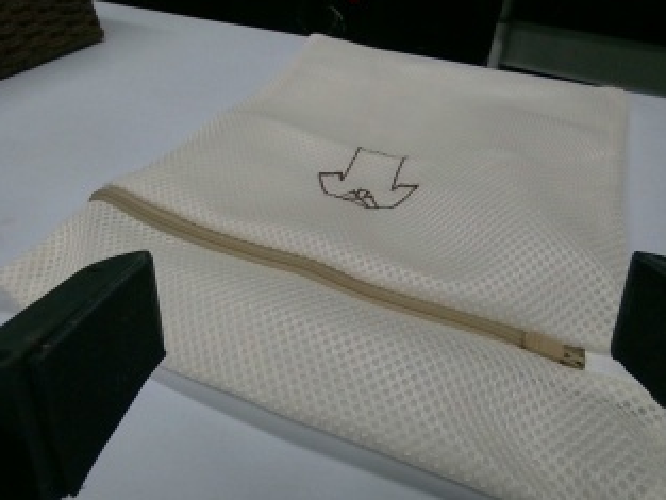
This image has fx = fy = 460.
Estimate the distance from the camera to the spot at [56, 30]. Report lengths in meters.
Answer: About 0.461 m.
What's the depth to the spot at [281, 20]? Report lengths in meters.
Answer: About 1.492 m.
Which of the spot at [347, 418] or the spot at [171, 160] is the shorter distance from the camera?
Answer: The spot at [347, 418].
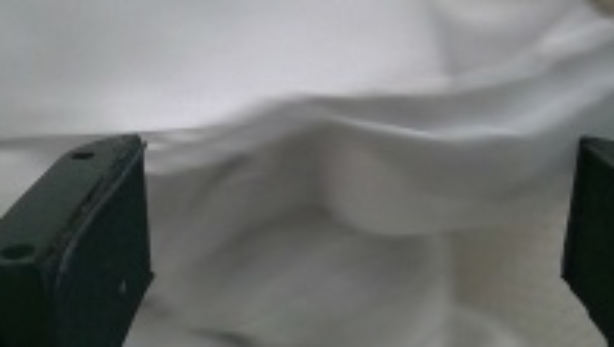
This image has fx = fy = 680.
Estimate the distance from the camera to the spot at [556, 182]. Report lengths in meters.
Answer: About 0.111 m.
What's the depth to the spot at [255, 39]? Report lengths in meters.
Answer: About 0.130 m.
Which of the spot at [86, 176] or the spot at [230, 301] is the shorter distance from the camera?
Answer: The spot at [86, 176].
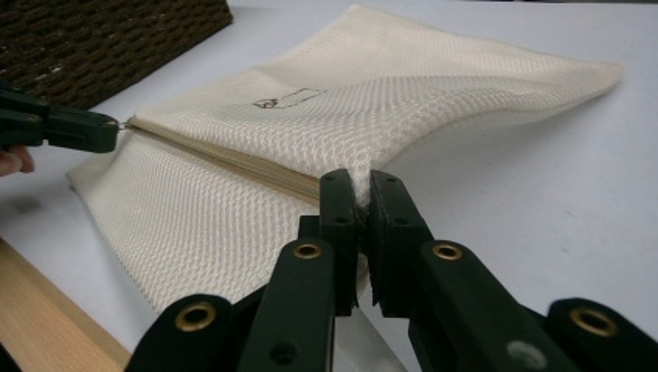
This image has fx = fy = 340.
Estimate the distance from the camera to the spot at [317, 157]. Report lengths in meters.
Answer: About 0.139 m.
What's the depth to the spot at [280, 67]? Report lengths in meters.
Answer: About 0.372 m.
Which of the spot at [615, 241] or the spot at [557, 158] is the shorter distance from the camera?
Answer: The spot at [615, 241].
